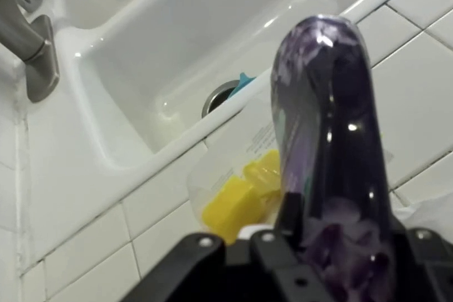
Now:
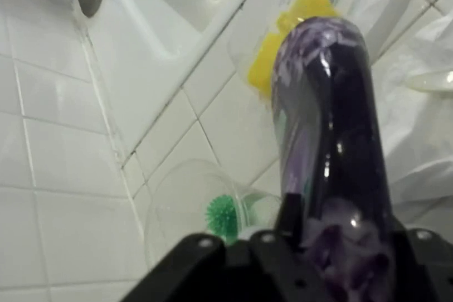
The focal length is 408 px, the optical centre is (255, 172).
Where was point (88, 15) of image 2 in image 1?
[33, 101]
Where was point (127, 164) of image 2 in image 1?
[29, 272]
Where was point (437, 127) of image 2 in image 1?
out of view
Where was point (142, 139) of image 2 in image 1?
[57, 247]
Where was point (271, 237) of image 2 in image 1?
on the gripper
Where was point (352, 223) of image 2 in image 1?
moved
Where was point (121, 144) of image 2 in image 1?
[29, 246]
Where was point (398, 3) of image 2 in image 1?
hidden
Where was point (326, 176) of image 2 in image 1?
moved
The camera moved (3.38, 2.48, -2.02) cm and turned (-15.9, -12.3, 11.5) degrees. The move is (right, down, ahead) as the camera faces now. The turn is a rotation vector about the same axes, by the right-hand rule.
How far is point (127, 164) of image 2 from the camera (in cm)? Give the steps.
Match in image 1: (29, 272)
Lens distortion: small
Without the rotation = (29, 272) rotated by (15.9, 12.3, -11.5) degrees = (149, 183)
Disparity in x = 149 - 127 = 22 px
Pixels from centre = 149 - 255 = -106 px
Depth = (focal length * move right - pixels from centre * move ahead) / disparity = (408 * 3.38 - (-106) * (-2.02)) / 22 = (1379.04 - 214.12) / 22 = 1164.92 / 22 = 53.0 cm
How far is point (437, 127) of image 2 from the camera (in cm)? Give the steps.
Match in image 1: out of view, so can't triangulate
Depth ≈ 26.1 cm
